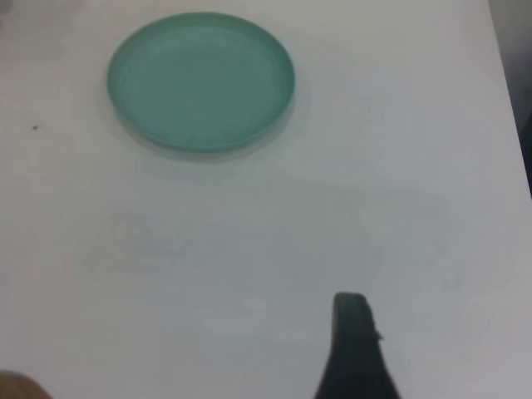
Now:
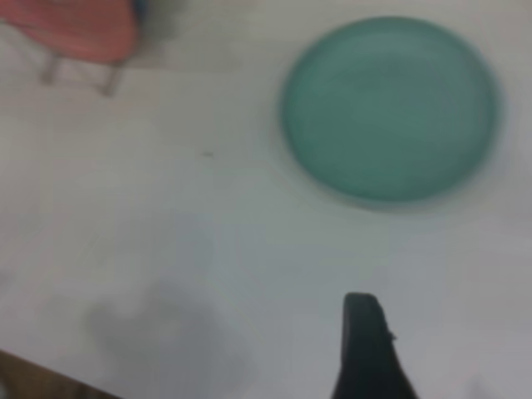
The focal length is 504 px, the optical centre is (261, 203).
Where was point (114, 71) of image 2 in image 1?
out of view
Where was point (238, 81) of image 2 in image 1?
[69, 65]
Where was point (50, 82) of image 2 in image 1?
out of view
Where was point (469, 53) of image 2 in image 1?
[267, 41]
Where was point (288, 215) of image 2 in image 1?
[126, 171]
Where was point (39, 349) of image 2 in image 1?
out of view
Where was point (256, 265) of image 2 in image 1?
[97, 215]
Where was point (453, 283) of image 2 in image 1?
[273, 208]
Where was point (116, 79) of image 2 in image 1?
out of view
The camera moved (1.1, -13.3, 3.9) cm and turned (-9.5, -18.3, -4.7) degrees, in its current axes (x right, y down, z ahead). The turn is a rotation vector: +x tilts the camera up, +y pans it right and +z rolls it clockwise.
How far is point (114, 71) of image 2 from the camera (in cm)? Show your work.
In image 1: out of view, so can't triangulate
Estimated depth: about 57.6 cm
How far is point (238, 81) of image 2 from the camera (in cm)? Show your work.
In image 1: (69, 65)
Lens distortion: small
Without the rotation = (69, 65) rotated by (9.5, 18.3, 4.7) degrees = (248, -27)
Disparity in y = -27 - 81 = -108 px
Pixels from centre = -27 - 203 = -230 px
Depth = (focal length * move down - pixels from centre * move ahead) / disparity = (504 * (-13.3) - (-230) * 3.9) / (-108) = (-6703.2 - (-897)) / (-108) = -5806.2 / (-108) = 53.8 cm
